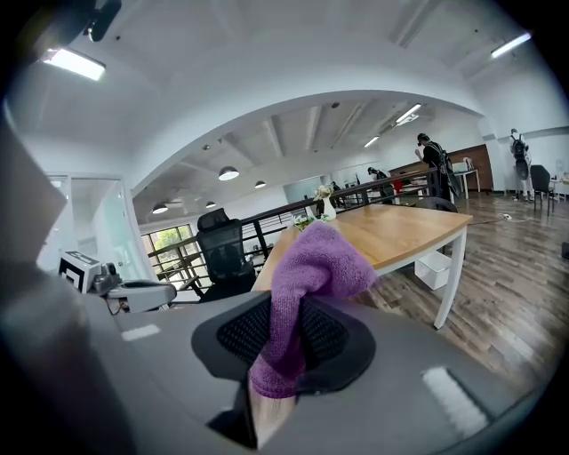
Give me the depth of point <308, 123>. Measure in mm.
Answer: Point <308, 123> sits about 3945 mm away.
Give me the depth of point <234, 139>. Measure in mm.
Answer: Point <234, 139> sits about 3670 mm away.
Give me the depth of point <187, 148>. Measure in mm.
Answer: Point <187, 148> sits about 1389 mm away.
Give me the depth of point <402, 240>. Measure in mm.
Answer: Point <402, 240> sits about 416 mm away.
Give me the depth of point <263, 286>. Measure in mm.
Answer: Point <263, 286> sits about 425 mm away.
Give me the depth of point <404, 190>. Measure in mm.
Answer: Point <404, 190> sits about 2068 mm away.
